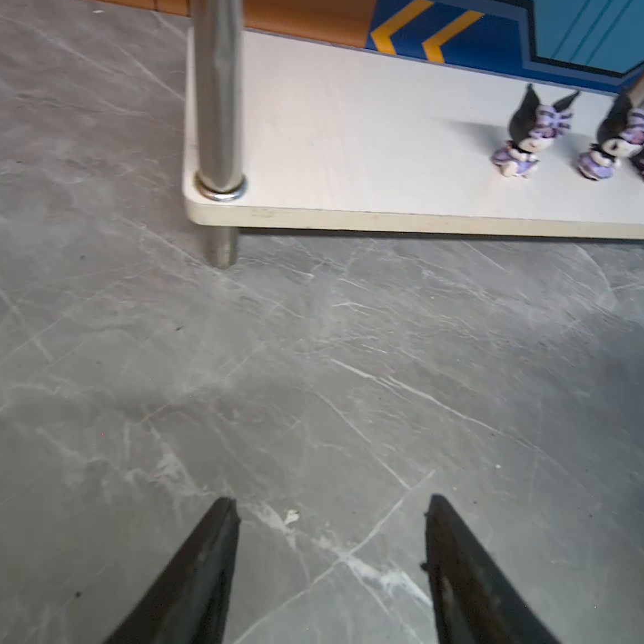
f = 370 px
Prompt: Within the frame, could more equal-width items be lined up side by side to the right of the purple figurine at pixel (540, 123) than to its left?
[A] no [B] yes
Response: A

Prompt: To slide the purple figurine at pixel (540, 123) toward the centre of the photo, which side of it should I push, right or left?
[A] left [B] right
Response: B

